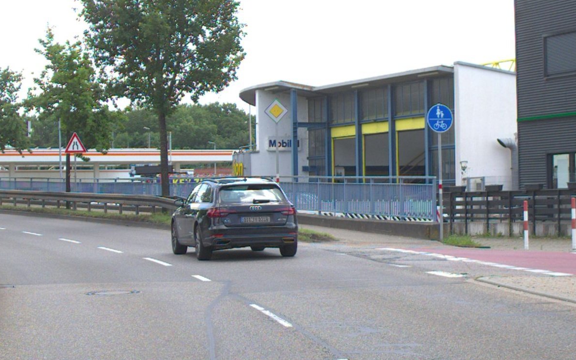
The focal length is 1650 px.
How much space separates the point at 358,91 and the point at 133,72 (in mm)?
22714

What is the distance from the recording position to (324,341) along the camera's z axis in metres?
15.5

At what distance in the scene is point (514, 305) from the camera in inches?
758

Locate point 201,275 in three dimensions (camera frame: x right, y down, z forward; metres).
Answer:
(-1.42, 1.56, 27.08)

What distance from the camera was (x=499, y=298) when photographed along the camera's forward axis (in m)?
20.2

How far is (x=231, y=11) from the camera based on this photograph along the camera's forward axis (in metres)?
49.1

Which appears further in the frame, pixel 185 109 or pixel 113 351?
pixel 185 109

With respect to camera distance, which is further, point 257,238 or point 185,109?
point 185,109

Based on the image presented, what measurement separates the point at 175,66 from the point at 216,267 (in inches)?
795

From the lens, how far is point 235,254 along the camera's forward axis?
2820 cm

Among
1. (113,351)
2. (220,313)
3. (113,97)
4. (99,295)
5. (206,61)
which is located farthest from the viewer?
(113,97)

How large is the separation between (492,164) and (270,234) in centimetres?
3650

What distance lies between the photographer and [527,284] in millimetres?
22757

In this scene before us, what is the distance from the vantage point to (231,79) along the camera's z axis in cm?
4873

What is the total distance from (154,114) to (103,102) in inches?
362

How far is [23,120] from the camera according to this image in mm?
72095

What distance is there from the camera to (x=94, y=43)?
50572 millimetres

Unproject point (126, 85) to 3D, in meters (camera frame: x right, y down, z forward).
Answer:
(-5.06, -2.94, 51.58)

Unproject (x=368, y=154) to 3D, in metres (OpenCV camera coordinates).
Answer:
(3.72, -1.16, 76.12)

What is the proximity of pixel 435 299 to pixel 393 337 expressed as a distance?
15.8 ft

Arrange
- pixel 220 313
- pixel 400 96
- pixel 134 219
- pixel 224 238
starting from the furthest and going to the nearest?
pixel 400 96 → pixel 134 219 → pixel 224 238 → pixel 220 313

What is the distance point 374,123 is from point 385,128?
904 mm
